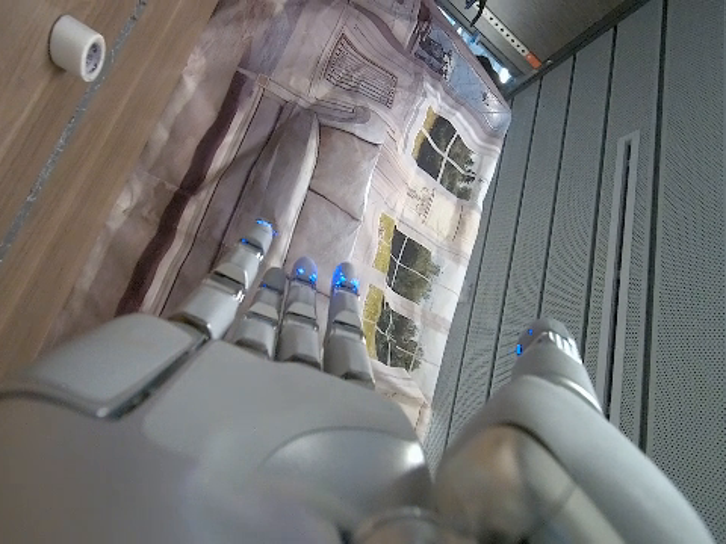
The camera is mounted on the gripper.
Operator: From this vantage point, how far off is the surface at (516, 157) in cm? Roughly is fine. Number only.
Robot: 218
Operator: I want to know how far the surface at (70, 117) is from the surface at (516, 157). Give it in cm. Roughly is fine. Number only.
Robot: 227
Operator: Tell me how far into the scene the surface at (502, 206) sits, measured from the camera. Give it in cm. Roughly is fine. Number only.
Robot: 209
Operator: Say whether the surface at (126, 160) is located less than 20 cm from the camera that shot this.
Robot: No.
